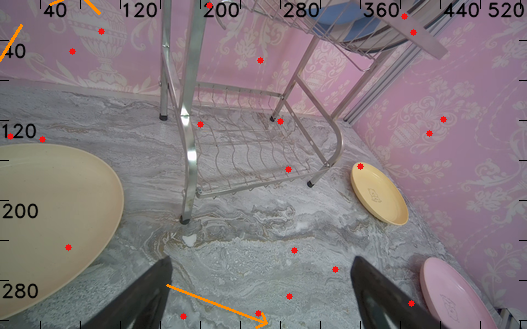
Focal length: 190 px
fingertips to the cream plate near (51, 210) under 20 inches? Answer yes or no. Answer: Yes
